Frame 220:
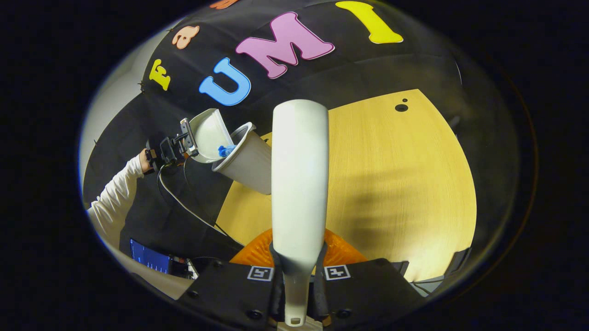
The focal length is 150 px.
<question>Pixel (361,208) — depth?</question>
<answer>Roughly 327 millimeters</answer>
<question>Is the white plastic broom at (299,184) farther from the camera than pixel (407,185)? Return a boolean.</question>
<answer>False</answer>
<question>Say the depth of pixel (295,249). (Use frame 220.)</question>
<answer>Roughly 86 millimeters</answer>
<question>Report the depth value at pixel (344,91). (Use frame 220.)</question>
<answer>Roughly 541 millimeters</answer>
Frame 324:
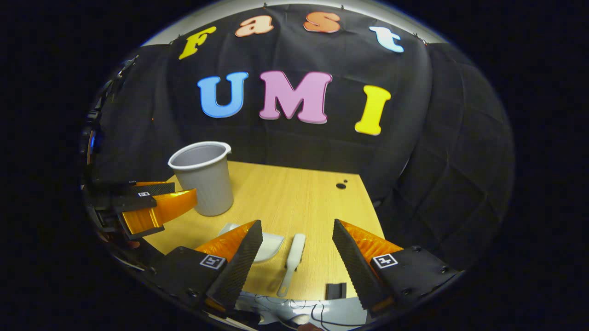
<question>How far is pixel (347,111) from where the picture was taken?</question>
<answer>Roughly 542 millimeters</answer>
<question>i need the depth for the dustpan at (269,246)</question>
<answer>Roughly 282 millimeters</answer>
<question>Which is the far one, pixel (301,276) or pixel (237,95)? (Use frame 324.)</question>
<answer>Pixel (237,95)</answer>
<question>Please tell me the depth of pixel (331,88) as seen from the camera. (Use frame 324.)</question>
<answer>Roughly 483 millimeters</answer>
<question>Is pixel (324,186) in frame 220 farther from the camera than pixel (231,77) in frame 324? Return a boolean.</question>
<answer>False</answer>
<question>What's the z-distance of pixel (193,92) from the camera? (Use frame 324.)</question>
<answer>Roughly 462 millimeters</answer>
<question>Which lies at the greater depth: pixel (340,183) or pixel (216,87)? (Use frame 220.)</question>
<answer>Pixel (216,87)</answer>
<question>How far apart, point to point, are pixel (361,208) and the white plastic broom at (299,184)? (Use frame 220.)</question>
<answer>Roughly 309 millimeters</answer>
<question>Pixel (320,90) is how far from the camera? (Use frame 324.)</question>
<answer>Roughly 493 millimeters</answer>
